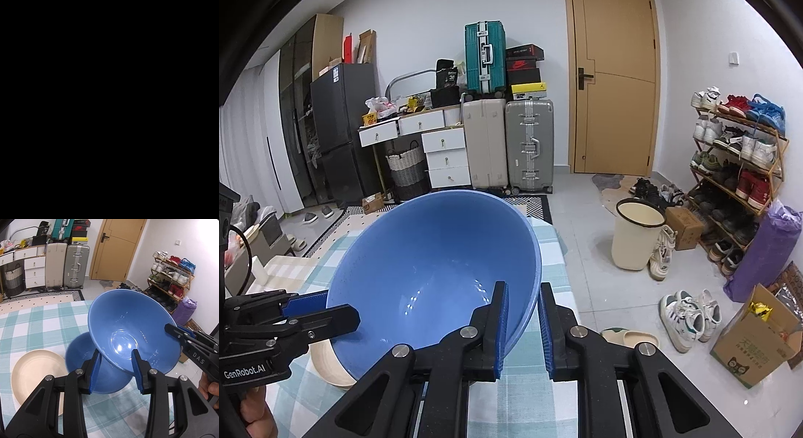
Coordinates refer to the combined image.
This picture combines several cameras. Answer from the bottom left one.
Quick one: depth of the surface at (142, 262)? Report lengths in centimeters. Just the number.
225.0
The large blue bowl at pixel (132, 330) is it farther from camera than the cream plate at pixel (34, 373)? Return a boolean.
false
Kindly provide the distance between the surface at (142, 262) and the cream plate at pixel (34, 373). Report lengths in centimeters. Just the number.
298.6
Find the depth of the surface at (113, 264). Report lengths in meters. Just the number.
2.338
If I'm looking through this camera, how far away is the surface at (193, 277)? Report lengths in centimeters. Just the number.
117.3
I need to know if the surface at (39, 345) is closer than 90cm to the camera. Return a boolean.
true
